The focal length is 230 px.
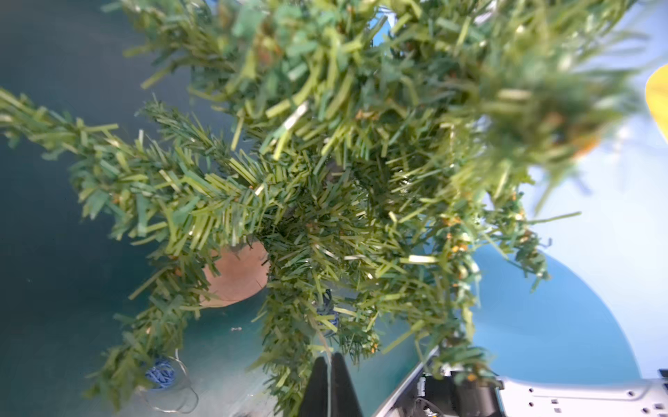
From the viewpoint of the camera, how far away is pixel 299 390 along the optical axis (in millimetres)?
122

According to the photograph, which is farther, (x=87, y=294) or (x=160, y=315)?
(x=87, y=294)

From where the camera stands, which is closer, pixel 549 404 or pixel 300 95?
pixel 300 95

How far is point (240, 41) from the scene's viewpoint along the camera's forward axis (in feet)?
0.199

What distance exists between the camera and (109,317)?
21.0 cm

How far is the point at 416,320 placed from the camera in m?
0.087

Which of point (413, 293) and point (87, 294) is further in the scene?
point (87, 294)

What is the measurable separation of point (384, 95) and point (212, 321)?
283mm

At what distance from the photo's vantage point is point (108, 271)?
8.61 inches

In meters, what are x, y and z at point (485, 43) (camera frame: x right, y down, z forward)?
(0.040, -0.043, 0.060)

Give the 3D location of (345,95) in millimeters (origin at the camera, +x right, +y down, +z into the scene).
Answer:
(4, -35, 68)

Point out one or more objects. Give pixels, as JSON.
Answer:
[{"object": "blue ball", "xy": [327, 314]}]

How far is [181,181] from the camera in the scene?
10.7 cm

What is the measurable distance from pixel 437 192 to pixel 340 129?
0.128 feet

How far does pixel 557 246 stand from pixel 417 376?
440 mm

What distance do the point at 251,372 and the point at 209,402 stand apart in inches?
1.90

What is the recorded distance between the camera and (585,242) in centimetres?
52.1

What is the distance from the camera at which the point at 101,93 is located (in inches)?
10.23
